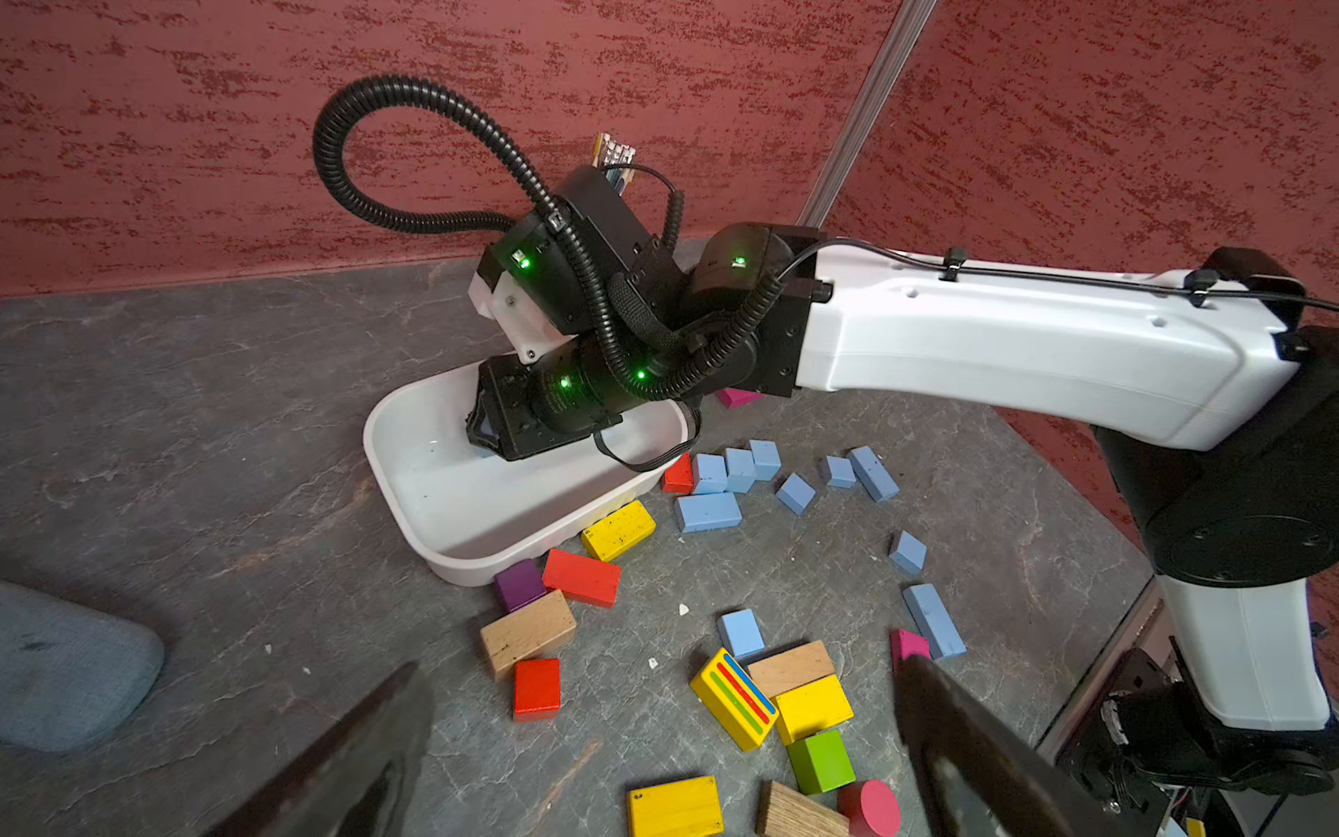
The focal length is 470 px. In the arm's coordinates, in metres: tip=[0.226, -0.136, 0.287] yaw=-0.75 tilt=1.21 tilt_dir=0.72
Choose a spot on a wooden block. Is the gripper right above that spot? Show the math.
Wooden block: at (537, 629)
Going straight down, the gripper lands at: (549, 806)
Error right in the picture ≈ -0.024 m
Error up in the picture ≈ 0.089 m
Picture right, in the arm's axes = (cos(yaw), sin(yaw)) = (cos(-0.75), sin(-0.75)) = (0.732, -0.682)
Picture up, in the arm's axes = (-sin(yaw), cos(yaw)) = (0.682, 0.732)
Move = error right × picture right + error up × picture up = -0.024 × (0.732, -0.682) + 0.089 × (0.682, 0.732) = (0.043, 0.082) m
Goal = tip + move = (0.226, -0.136) + (0.043, 0.082) = (0.269, -0.054) m
Length of the move = √(0.043² + 0.082²) = 0.093 m
Lined up (within 0.02 m)? 0.093 ≥ 0.02, so no
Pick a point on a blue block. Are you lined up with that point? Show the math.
Blue block: at (923, 597)
Going straight down, the gripper lands at: (549, 806)
Error right in the picture ≈ 0.329 m
Error up in the picture ≈ 0.152 m
Picture right, in the arm's axes = (cos(yaw), sin(yaw)) = (cos(-0.75), sin(-0.75)) = (0.732, -0.682)
Picture up, in the arm's axes = (-sin(yaw), cos(yaw)) = (0.682, 0.732)
Move = error right × picture right + error up × picture up = 0.329 × (0.732, -0.682) + 0.152 × (0.682, 0.732) = (0.344, -0.113) m
Goal = tip + move = (0.226, -0.136) + (0.344, -0.113) = (0.570, -0.249) m
Length of the move = √(0.344² + (-0.113)²) = 0.362 m
Lined up (within 0.02 m)? 0.362 ≥ 0.02, so no
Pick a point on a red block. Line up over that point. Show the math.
Red block: at (583, 577)
Going straight down, the gripper lands at: (549, 806)
Error right in the picture ≈ 0.004 m
Error up in the picture ≈ 0.135 m
Picture right, in the arm's axes = (cos(yaw), sin(yaw)) = (cos(-0.75), sin(-0.75)) = (0.732, -0.682)
Picture up, in the arm's axes = (-sin(yaw), cos(yaw)) = (0.682, 0.732)
Move = error right × picture right + error up × picture up = 0.004 × (0.732, -0.682) + 0.135 × (0.682, 0.732) = (0.095, 0.096) m
Goal = tip + move = (0.226, -0.136) + (0.095, 0.096) = (0.321, -0.040) m
Length of the move = √(0.095² + 0.096²) = 0.135 m
Already lined up (within 0.02 m)? 0.135 ≥ 0.02, so no
